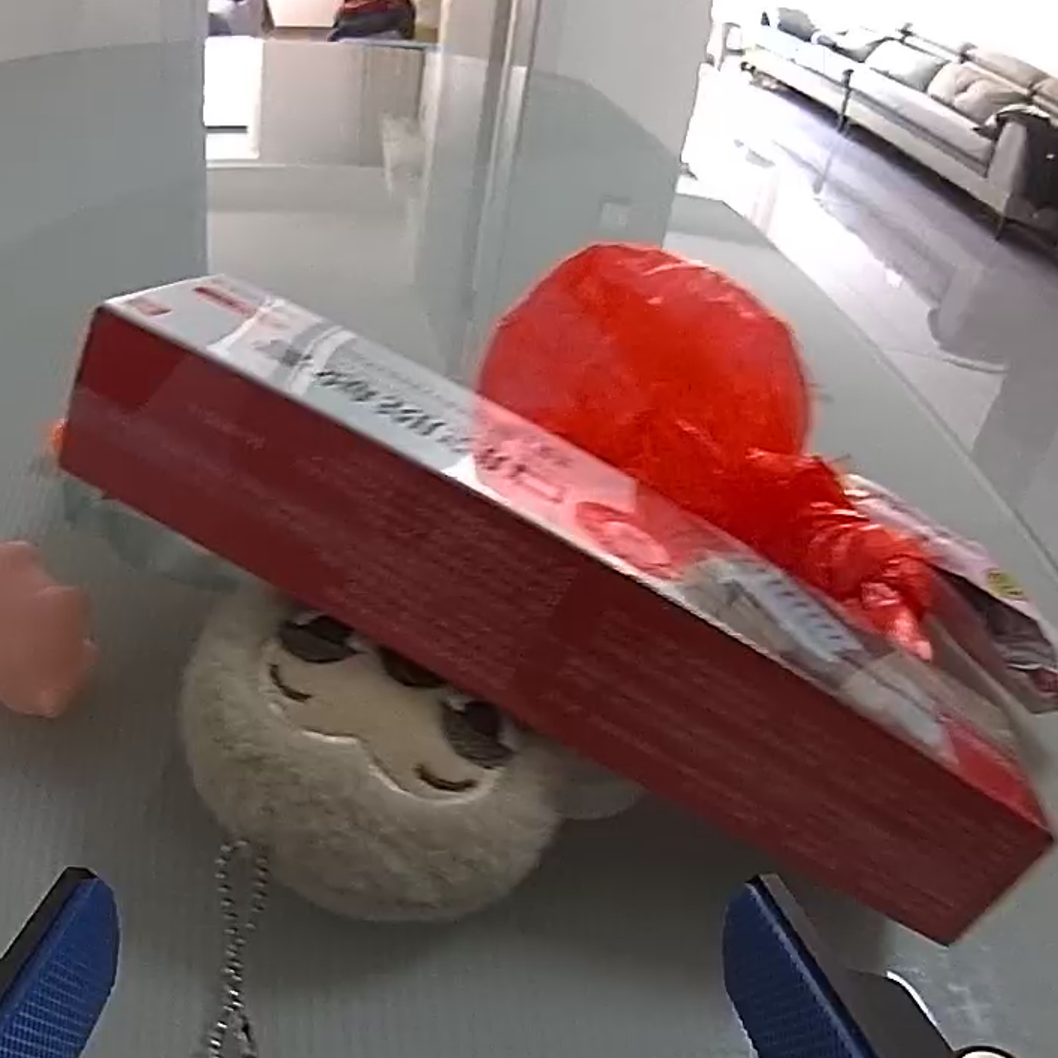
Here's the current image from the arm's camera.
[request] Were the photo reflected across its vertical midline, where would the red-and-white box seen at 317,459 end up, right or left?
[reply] Right.
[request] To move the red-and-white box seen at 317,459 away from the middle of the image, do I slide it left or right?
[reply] Left.
